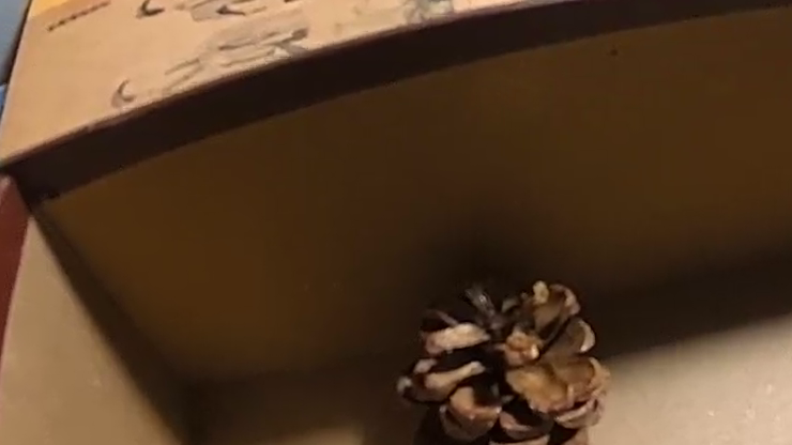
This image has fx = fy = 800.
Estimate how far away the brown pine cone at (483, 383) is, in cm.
19.9
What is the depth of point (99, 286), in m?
0.17
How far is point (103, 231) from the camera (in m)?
0.16
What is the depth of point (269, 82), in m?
0.15
